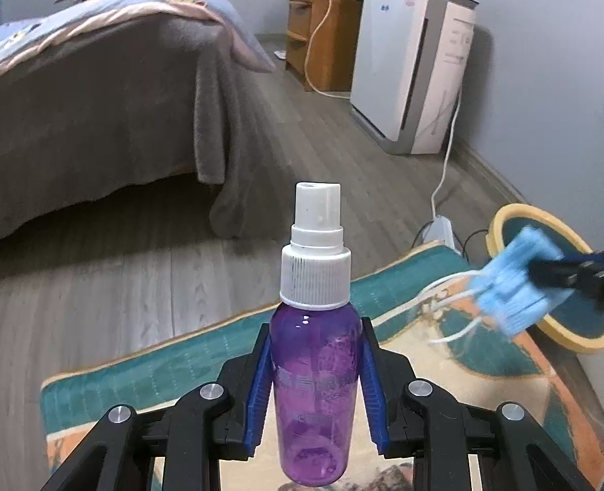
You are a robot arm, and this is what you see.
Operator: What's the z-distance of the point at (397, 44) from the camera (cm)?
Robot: 79.0 cm
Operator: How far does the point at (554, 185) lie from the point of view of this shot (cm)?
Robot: 65.1 cm
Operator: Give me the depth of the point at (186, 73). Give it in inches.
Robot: 18.4 in
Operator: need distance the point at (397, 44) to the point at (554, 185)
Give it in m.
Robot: 0.626 m
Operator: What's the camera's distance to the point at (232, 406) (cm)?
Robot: 7.3 cm
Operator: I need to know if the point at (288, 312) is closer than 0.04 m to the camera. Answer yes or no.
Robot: no
